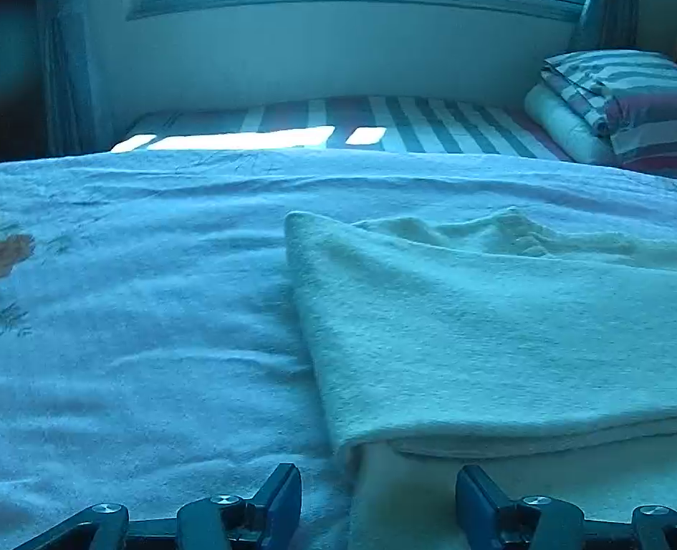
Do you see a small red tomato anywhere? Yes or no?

No.

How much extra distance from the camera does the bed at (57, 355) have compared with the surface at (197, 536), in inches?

5.0

